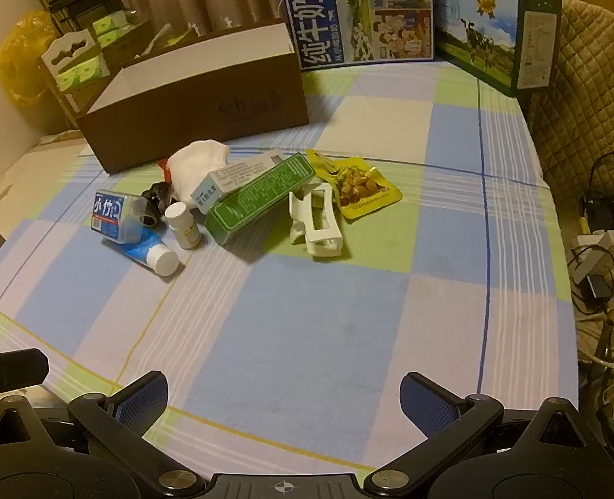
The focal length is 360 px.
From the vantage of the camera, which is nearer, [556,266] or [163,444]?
[163,444]

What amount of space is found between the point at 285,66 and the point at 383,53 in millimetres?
301

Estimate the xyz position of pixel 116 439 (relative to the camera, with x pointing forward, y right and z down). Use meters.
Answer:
(0.062, -0.041, 0.040)

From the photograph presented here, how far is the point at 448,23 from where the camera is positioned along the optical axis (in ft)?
1.880

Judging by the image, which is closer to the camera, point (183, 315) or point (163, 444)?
point (163, 444)

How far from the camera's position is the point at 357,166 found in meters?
0.443

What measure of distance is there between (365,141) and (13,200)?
4.897 ft

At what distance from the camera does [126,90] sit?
62.2cm

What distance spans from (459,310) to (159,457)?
282 millimetres

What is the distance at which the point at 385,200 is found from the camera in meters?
0.389

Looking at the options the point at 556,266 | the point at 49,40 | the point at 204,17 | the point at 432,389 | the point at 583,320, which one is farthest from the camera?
the point at 204,17

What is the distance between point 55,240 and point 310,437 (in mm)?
455

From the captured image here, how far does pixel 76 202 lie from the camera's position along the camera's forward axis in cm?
50.2

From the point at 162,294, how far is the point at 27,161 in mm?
1704

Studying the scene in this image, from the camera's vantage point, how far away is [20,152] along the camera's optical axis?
1438 millimetres

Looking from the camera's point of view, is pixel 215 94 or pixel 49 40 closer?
pixel 215 94

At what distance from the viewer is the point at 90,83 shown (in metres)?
1.157

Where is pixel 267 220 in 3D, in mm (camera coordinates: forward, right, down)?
(394, -42, -31)

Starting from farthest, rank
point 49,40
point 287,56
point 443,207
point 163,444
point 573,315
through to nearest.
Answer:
point 49,40
point 287,56
point 443,207
point 573,315
point 163,444

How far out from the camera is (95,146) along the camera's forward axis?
0.487m

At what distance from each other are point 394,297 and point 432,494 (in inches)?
10.44

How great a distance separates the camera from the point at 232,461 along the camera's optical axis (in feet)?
0.749

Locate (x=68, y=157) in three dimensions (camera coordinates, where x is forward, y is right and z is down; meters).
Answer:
(1.267, -1.000, -0.423)
